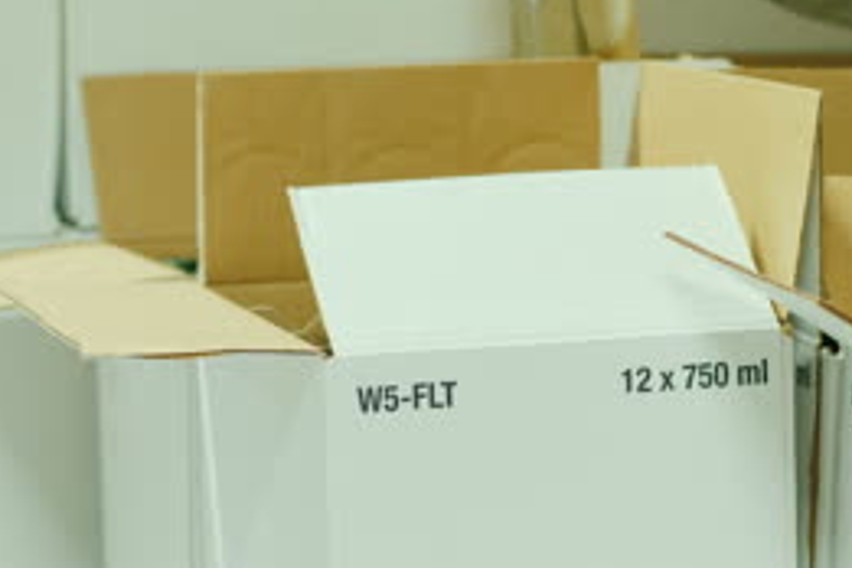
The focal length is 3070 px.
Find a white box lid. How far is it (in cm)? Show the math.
Location: (520, 259)
Endpoints: (308, 262), (749, 256)
Span in the image = √((749 - 308)² + (262 - 256)²) = 441 px
True span ≈ 24.0 cm
Depth = focal length × true span / span in the image = 3070 × 24.0 / 441 = 167.1 cm
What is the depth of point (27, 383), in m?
2.162
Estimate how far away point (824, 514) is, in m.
1.698
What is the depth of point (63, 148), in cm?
216.5
